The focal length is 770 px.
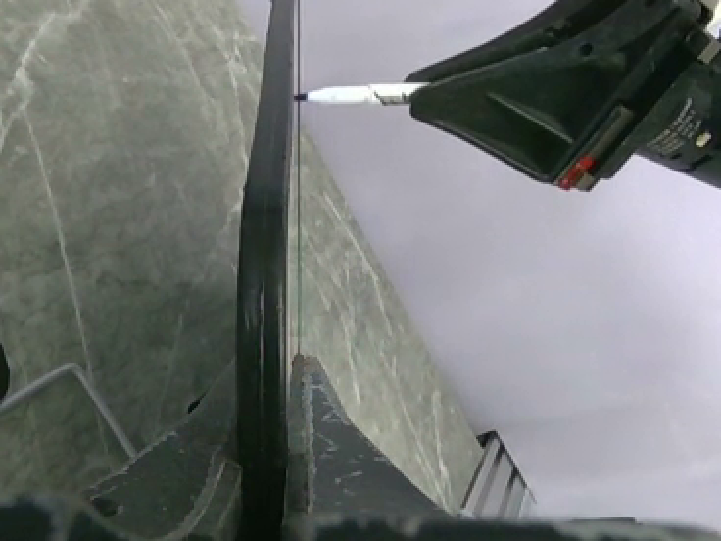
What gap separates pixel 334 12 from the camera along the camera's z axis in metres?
0.786

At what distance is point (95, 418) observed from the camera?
37.3 centimetres

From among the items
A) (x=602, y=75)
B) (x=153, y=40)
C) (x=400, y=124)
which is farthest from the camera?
(x=400, y=124)

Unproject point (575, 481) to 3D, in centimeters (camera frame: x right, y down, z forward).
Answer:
(22.3, 22.0, 81.1)

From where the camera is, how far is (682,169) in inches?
16.21

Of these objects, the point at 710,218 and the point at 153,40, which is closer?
the point at 153,40

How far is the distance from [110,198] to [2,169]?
0.251 ft

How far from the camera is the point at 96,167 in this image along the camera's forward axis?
1.524 feet

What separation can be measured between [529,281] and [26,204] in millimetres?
518

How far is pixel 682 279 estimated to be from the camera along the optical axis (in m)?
0.734

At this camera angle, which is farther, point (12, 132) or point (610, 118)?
point (12, 132)

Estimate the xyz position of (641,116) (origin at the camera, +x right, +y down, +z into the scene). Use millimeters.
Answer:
(128, -70, 359)

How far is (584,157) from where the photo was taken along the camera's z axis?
1.227 ft

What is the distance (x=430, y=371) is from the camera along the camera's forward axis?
767 millimetres

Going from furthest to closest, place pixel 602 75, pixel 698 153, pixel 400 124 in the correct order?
pixel 400 124 > pixel 698 153 > pixel 602 75

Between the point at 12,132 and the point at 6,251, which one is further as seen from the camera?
the point at 12,132

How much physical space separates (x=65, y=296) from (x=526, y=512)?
575 mm

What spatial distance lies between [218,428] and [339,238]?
633mm

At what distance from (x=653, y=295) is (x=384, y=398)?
0.286 m

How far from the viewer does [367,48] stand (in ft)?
2.569

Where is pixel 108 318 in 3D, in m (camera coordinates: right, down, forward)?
(-0.138, 0.026, 0.413)

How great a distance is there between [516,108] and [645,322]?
455 millimetres

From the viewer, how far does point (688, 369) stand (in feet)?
2.459
